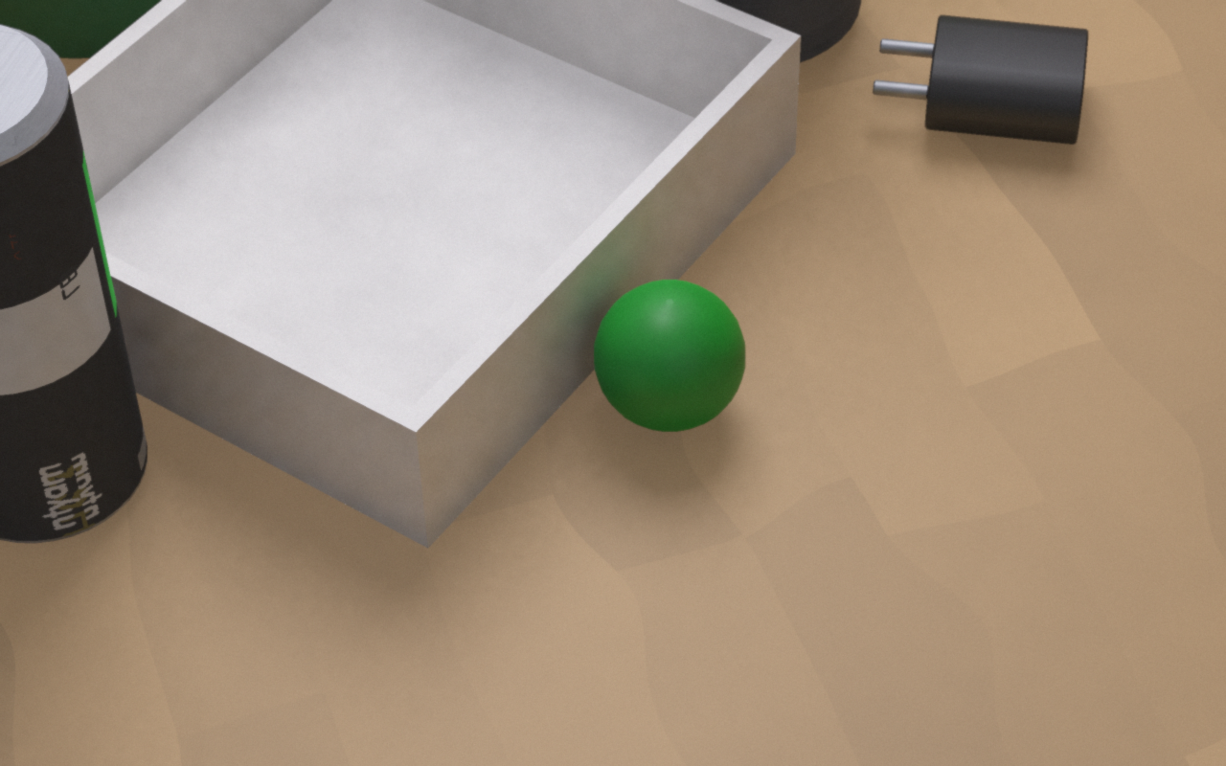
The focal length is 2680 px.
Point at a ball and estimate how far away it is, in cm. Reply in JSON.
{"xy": [669, 355], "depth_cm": 67.9}
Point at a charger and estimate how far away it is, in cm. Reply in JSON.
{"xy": [998, 78], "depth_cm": 76.8}
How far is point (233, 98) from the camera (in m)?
0.80
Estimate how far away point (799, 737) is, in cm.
64.0
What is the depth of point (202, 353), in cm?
68.6
